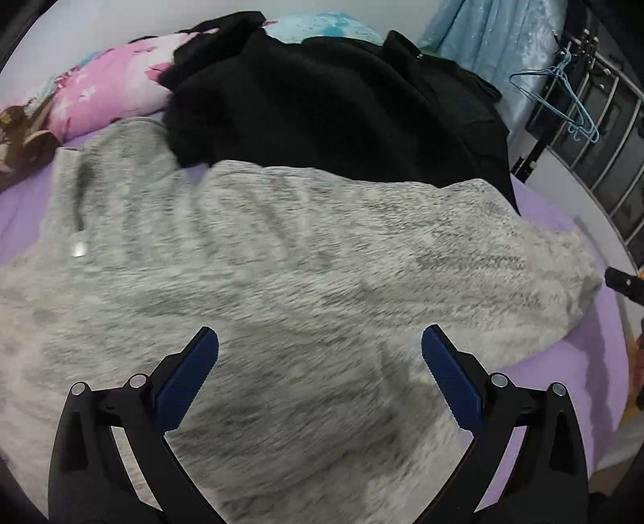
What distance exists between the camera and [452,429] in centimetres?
12.4

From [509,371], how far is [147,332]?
0.973 ft

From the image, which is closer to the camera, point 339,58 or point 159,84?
point 339,58

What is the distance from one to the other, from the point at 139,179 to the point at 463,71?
57.4 centimetres

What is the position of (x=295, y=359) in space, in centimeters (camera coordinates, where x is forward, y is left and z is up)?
(13.3, 1.3, -5.4)

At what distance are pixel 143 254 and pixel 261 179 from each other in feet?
0.383

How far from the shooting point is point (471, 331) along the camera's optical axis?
0.167 m

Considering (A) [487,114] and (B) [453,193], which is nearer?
(B) [453,193]

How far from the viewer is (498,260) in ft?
0.599

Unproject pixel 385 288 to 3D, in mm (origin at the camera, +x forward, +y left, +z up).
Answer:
(168, -46, -17)

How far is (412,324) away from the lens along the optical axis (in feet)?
0.530

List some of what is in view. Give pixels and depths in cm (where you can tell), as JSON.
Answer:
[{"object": "pink floral bolster", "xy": [108, 93]}, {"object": "blue curtain", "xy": [495, 36]}, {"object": "grey-white knit hoodie", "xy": [281, 258], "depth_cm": 16.2}]

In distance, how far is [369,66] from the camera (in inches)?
8.93

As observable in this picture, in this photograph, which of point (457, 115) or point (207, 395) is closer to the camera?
point (207, 395)

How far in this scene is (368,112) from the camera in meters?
0.217

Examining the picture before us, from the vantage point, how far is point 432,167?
0.226 meters

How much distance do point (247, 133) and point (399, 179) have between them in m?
0.161

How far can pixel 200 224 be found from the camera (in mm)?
177
